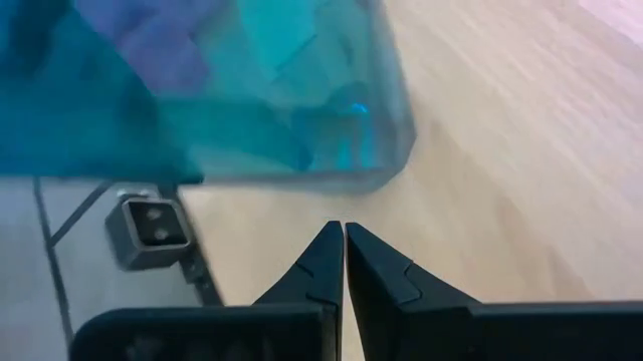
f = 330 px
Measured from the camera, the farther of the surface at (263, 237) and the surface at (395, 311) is the surface at (263, 237).
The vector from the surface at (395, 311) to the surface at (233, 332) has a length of 37 millimetres.
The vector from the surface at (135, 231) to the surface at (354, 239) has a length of 192 millimetres.
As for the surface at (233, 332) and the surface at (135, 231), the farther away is the surface at (135, 231).
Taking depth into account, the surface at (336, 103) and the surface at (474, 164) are 81 millimetres apart.
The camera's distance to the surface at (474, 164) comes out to 146 millimetres.
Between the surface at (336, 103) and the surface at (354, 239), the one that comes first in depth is the surface at (354, 239).
